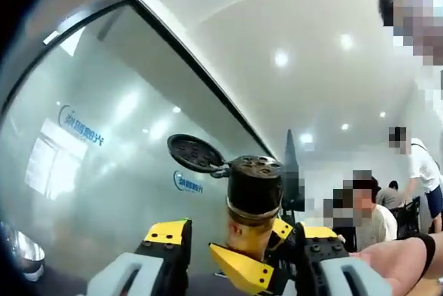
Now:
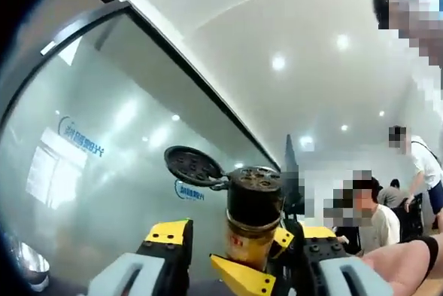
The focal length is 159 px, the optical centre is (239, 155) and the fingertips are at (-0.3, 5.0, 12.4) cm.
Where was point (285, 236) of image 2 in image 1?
[284, 228]
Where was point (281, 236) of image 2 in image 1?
[280, 228]
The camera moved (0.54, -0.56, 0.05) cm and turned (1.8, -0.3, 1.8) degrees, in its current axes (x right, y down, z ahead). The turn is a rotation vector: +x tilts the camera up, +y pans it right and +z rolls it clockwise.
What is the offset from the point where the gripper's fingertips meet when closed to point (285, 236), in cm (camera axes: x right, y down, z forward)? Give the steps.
Same point in image 1: (284, 228)
Lens distortion: too large to triangulate
Depth by eye ≈ 13.5 cm
Right of the camera ≈ 4.4 cm
Down from the camera ≈ 7.9 cm
Offset = (right, down, depth) − fingertips = (4.4, 7.9, 13.5) − (-0.3, 5.0, 12.4) = (4.7, 2.9, 1.1) cm
Between the fingers? no
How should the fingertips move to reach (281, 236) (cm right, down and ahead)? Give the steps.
Same point in image 1: (280, 228)
Lens distortion: too large to triangulate
Depth by eye ≈ 13.5 cm
Right of the camera ≈ 4.0 cm
Down from the camera ≈ 7.9 cm
Offset = (right, down, depth) − fingertips = (4.0, 7.9, 13.5) − (-0.3, 5.0, 12.4) = (4.3, 2.9, 1.1) cm
Between the fingers? no
